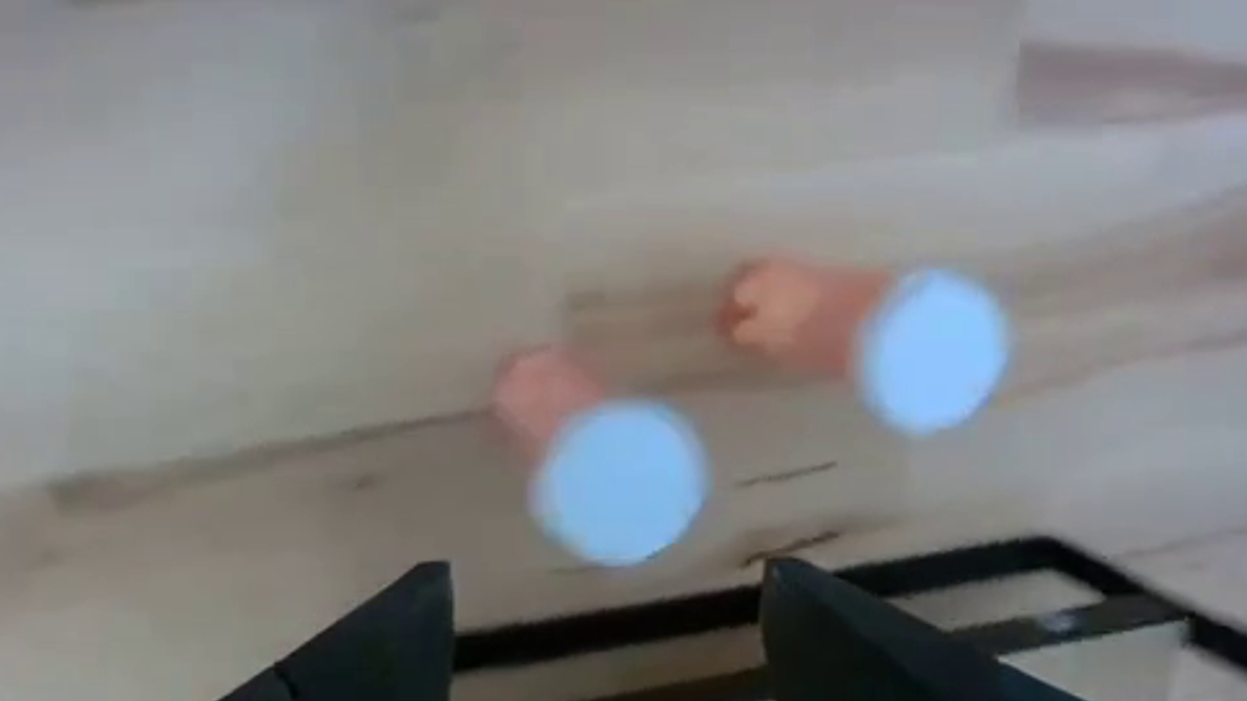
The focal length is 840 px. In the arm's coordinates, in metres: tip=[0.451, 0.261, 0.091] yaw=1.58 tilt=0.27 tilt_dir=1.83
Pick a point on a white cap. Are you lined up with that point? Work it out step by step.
White cap: at (622, 479)
Where the gripper would land: (558, 537)
Gap right in the picture: about 0.010 m
Gap up in the picture: about 0.008 m
Picture right, in the arm's axes = (cos(yaw), sin(yaw)) = (cos(1.58), sin(1.58)) = (-0.009, 1.000)
Picture up, in the arm's axes = (-sin(yaw), cos(yaw)) = (-1.000, -0.009)
Move = gap right * picture right + gap up * picture up = 0.010 * (-0.009, 1.000) + 0.008 * (-1.000, -0.009) = (-0.008, 0.010) m
Target = tip + move = (0.451, 0.261) + (-0.008, 0.010) = (0.443, 0.271) m
Length of the move = sqrt((-0.008)^2 + 0.010^2) = 0.013 m
Lined up (within 0.02 m)? 0.013 < 0.02, so yes
